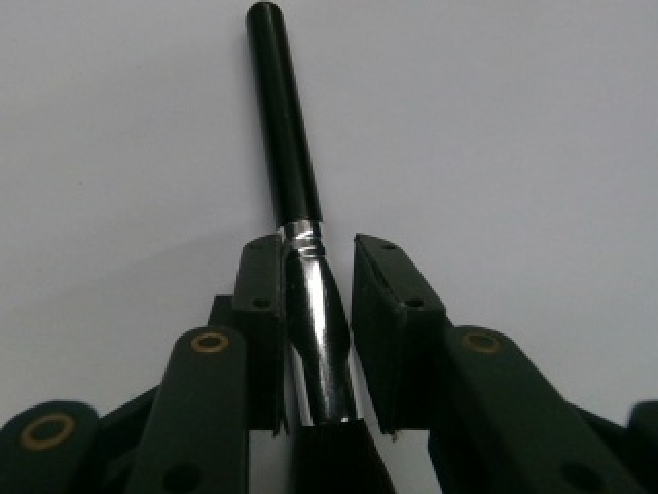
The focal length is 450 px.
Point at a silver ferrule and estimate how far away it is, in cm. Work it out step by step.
Position in the image: (317, 330)
Edge pixels: (302, 220), (331, 422)
Size in the image = sqrt((331 - 302)^2 + (422 - 220)^2) = 204 px
Physical size ≈ 4.0 cm
Distance from the camera = focal length * physical size / size in the image = 450 * 4.0 / 204 = 8.8 cm
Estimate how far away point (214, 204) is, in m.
0.120
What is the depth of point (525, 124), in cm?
13.5
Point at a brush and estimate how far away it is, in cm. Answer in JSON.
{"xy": [340, 466], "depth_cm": 7.9}
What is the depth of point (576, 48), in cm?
14.6
